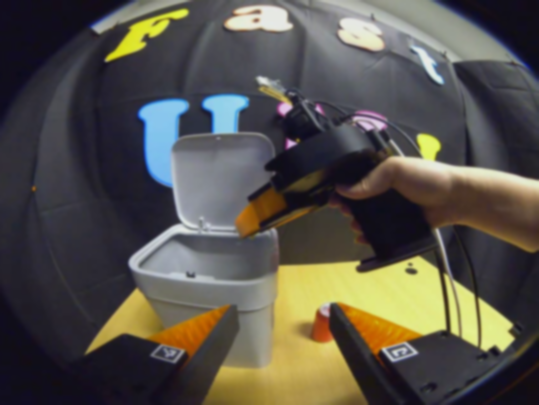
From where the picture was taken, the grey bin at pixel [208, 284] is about 0.19 m away.
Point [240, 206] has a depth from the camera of 0.38 m.
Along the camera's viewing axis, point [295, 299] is 0.53 m out.
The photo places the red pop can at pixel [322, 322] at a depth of 0.33 m.
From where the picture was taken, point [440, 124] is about 0.54 m away.
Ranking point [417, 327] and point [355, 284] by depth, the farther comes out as point [355, 284].
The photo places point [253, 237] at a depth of 0.39 m.
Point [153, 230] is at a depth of 0.62 m.
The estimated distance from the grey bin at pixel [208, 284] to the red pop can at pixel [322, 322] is 0.28 m.
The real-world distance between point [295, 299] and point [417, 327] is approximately 0.39 m.
